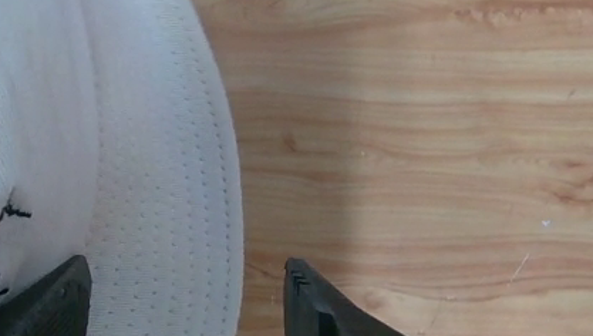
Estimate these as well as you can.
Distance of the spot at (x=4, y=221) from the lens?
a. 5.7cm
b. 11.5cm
b
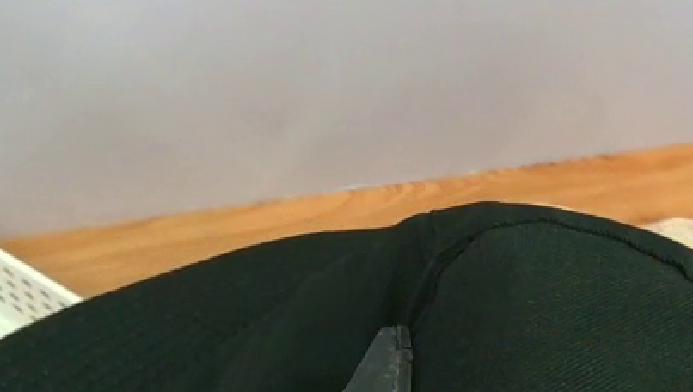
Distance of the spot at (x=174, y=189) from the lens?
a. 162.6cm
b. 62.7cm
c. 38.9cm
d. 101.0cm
b
